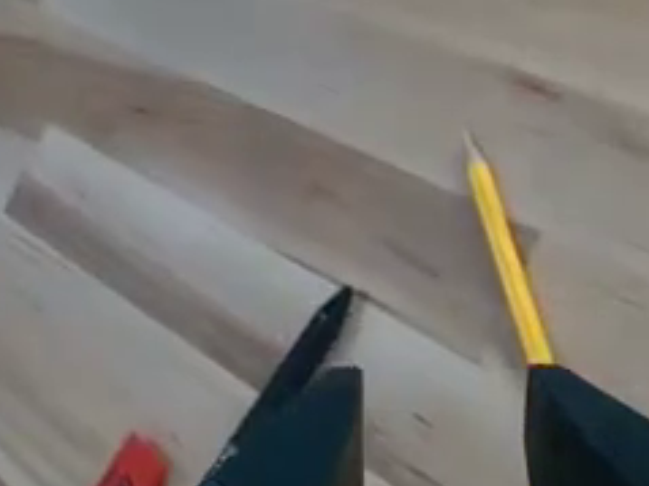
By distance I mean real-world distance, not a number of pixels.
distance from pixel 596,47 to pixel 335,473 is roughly 228 mm
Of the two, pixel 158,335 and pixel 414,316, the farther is pixel 158,335.
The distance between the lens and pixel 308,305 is 302 mm.
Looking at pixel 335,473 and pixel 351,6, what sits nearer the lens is pixel 335,473.
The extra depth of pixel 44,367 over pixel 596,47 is 89 mm.
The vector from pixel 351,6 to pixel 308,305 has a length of 113 mm.
